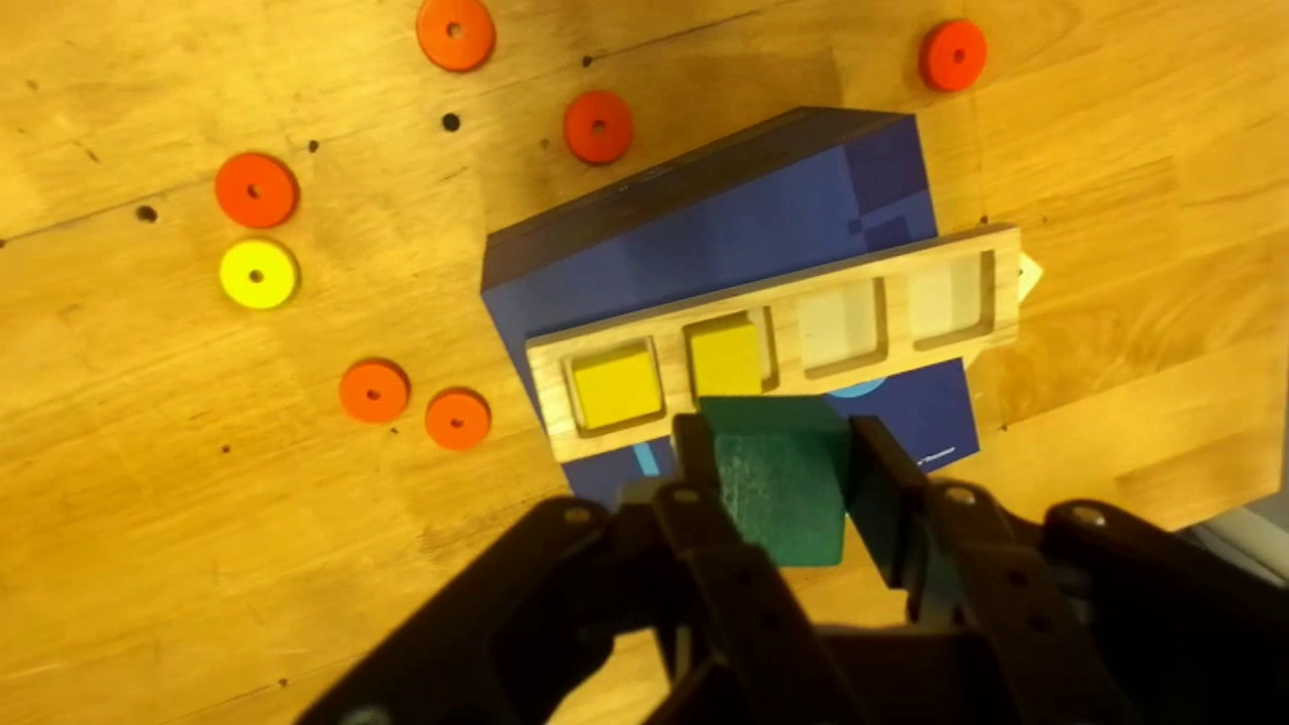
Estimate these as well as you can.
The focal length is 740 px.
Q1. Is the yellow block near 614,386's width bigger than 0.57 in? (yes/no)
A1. yes

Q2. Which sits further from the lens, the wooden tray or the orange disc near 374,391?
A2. the orange disc

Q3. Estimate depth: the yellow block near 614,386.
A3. 12.0 in

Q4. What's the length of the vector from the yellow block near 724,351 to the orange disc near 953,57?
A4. 9.6 in

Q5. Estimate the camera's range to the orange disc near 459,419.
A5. 17.2 in

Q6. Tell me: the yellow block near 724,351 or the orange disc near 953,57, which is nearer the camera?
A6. the yellow block

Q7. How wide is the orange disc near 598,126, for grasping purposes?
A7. 1.4 in

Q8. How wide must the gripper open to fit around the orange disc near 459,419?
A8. 1.4 in

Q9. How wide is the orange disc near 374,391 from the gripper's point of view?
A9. 1.5 in

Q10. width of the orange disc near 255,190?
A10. 1.5 in

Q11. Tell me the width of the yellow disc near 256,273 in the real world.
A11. 1.5 in

